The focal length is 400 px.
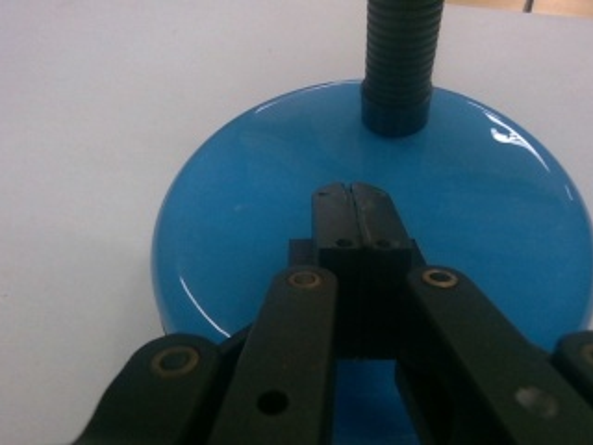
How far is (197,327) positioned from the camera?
0.104m

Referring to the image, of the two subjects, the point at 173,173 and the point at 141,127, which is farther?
the point at 141,127

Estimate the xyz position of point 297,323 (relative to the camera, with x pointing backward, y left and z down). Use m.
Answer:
(-0.061, 0.000, 0.015)

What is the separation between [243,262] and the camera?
0.112 meters

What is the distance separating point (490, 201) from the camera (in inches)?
4.59

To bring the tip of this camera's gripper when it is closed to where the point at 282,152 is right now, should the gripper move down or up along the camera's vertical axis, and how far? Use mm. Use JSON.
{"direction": "up", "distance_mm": 30}

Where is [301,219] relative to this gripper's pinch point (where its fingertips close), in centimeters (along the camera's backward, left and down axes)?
(-0.6, 1.3, -0.7)

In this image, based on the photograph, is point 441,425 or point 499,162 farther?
point 499,162

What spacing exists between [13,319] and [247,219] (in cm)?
8.7

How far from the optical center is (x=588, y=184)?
147 mm

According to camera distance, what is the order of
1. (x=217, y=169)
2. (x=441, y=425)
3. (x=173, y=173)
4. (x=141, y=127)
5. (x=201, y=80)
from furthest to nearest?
(x=201, y=80)
(x=141, y=127)
(x=173, y=173)
(x=217, y=169)
(x=441, y=425)

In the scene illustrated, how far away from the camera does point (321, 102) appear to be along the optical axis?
0.491ft

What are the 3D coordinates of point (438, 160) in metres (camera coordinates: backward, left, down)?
(-0.128, -0.046, -0.020)

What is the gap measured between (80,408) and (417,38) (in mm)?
143

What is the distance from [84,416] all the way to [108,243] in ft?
0.199

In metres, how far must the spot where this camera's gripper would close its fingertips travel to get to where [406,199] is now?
0.024

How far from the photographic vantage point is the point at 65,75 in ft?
0.763

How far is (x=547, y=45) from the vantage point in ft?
0.681

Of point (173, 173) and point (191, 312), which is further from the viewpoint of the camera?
point (173, 173)

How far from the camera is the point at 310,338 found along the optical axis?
0.188 ft

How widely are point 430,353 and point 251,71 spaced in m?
0.191

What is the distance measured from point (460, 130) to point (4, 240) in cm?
17.4

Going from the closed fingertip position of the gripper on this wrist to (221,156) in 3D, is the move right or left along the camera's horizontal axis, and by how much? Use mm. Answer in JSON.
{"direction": "left", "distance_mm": 40}

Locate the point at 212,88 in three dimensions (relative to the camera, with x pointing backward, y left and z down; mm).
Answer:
(-211, 43, -70)

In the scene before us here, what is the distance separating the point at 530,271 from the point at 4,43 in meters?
0.320

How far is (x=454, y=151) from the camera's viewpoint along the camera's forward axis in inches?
5.12

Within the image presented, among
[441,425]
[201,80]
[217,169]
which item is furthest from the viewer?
[201,80]
